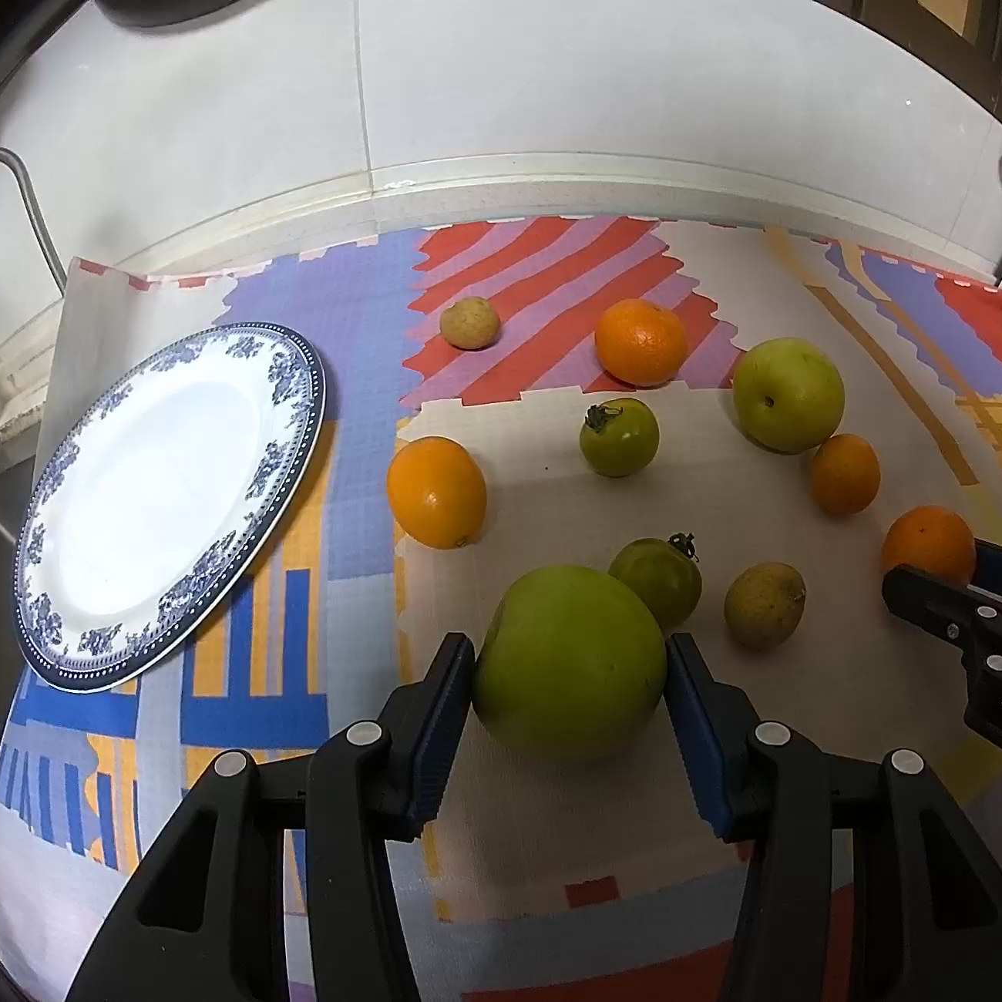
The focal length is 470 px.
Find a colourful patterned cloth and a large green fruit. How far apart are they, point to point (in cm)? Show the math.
Colourful patterned cloth: pixel (304, 648), depth ≈ 13.6 cm
Large green fruit: pixel (570, 676), depth ≈ 9.2 cm
Difference across the image ≈ 8.8 cm
Depth difference = 13.6 - 9.2 = 4.4 cm
Straight-line distance = √(difference across the image² + depth difference²) = √(8.8² + 4.4²) = 9.8 cm
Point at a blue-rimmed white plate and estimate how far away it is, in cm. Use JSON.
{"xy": [180, 495], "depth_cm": 16.2}
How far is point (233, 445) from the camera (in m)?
0.177
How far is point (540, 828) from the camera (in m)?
0.113
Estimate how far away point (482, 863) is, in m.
0.106
